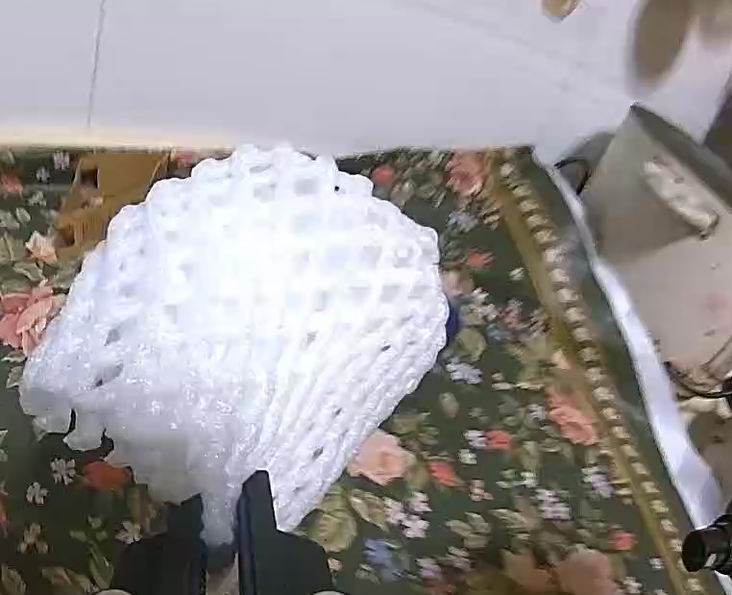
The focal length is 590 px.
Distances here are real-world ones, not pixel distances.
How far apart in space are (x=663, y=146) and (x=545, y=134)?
153 millimetres

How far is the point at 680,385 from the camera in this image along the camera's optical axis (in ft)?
1.582

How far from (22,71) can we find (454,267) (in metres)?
0.379

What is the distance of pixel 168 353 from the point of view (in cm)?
9.3

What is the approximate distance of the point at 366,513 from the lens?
0.303 metres

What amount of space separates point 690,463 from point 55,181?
0.564 meters

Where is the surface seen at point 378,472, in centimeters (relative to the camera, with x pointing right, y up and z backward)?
(0.9, -9.9, -32.6)

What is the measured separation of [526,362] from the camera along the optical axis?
1.518 feet

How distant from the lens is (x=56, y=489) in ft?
0.783

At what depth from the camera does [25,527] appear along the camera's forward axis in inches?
8.60

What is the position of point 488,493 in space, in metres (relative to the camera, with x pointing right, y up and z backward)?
(0.081, -0.119, -0.349)

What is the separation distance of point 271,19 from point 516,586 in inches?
15.90

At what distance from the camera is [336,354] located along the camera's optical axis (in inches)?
4.41

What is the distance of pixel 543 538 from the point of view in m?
0.339

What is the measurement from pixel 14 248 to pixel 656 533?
506 millimetres

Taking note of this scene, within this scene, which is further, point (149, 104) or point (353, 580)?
point (149, 104)

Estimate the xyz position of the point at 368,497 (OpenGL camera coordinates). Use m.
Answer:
(0.004, -0.109, -0.312)

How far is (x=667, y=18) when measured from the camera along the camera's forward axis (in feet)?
1.702

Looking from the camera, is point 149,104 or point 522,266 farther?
point 522,266

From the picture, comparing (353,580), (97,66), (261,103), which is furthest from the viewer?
(261,103)

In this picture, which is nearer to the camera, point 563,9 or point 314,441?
point 314,441

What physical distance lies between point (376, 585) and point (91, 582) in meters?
0.140

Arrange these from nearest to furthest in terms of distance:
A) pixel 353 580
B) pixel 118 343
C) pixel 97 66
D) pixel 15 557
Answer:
pixel 118 343 → pixel 15 557 → pixel 353 580 → pixel 97 66
